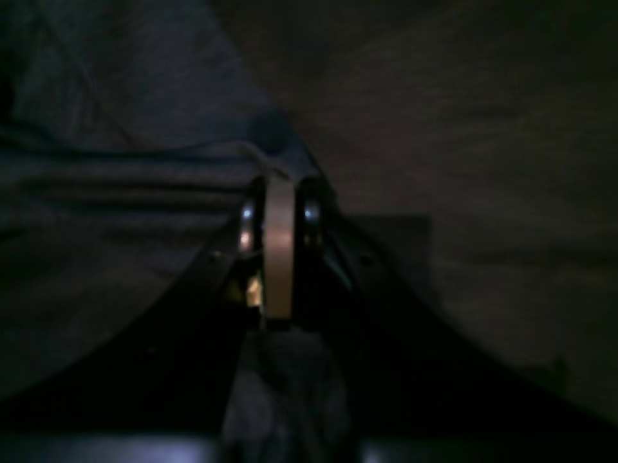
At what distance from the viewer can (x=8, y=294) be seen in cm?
16.8

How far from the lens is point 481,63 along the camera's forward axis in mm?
147

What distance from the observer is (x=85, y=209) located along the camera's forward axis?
0.155 metres

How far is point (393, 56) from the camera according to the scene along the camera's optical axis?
5.89 inches

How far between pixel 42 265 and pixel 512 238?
0.710ft

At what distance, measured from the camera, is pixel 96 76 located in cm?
16.1

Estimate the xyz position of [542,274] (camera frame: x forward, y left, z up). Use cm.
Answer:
(15.6, -9.9, -1.8)

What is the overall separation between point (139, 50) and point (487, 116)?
0.157 meters

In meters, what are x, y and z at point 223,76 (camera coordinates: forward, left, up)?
(0.157, 0.039, 0.070)

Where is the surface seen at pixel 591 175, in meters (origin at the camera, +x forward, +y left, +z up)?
(0.149, -0.114, 0.023)

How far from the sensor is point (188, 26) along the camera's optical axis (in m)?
0.156

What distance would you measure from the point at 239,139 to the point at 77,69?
89mm

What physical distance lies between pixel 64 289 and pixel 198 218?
8.0cm

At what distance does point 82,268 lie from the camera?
161mm

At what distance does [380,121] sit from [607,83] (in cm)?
8.8

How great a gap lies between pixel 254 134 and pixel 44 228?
0.110 meters

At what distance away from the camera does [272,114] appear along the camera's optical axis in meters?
0.156

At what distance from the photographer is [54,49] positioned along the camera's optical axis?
0.526ft
